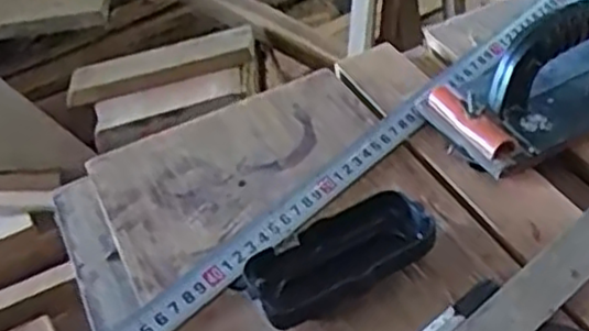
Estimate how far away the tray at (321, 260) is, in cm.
45.5
